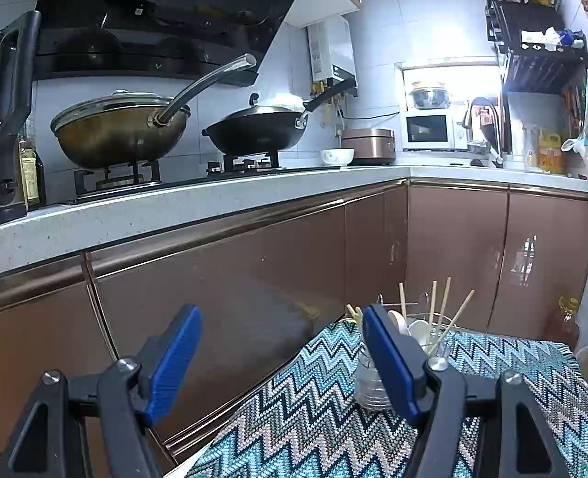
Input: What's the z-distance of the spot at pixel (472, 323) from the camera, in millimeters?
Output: 1065 millimeters
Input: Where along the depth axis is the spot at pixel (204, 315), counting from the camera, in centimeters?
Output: 38.5 centimeters
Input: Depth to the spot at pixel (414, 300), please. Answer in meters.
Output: 1.241 meters
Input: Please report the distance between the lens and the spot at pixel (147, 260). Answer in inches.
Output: 12.0 inches
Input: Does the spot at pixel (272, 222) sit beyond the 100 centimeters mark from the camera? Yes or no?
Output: no
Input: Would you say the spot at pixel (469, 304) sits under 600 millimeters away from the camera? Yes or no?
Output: no
